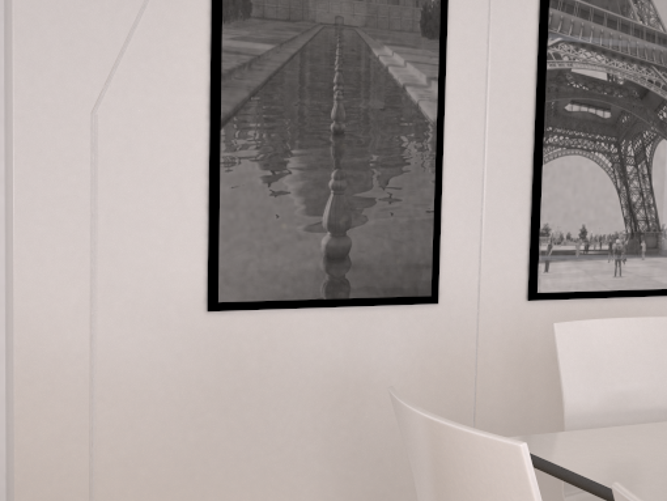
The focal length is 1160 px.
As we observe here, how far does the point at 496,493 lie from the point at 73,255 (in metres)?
1.87

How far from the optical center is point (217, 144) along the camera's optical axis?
138 inches

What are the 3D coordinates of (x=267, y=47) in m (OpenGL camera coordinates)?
(-0.19, 0.61, -3.53)

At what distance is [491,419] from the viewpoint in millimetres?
3975

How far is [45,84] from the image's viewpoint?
3.31 m

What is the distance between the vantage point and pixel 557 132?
13.0ft

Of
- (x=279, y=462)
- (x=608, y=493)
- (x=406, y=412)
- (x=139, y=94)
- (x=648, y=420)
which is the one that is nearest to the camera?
(x=406, y=412)

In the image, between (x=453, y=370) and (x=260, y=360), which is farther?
(x=453, y=370)

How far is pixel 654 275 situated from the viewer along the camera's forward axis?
4.18 m

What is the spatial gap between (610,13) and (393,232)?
44.2 inches

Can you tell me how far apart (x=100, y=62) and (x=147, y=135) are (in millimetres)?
241

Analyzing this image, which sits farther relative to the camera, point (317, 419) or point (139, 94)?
point (317, 419)

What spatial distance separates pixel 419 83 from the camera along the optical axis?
12.3 ft

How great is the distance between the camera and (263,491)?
3.67 meters

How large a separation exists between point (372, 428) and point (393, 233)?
64 centimetres

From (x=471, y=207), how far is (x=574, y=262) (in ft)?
1.51

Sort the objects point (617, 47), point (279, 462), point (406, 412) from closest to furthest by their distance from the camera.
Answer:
1. point (406, 412)
2. point (279, 462)
3. point (617, 47)

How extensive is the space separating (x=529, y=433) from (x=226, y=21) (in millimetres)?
1750

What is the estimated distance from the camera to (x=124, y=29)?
338 centimetres

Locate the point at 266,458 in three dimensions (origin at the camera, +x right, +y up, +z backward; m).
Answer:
(-0.21, -0.65, -3.66)

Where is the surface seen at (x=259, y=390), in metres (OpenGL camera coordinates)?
(-0.23, -0.44, -3.64)

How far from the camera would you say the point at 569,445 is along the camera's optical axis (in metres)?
2.57
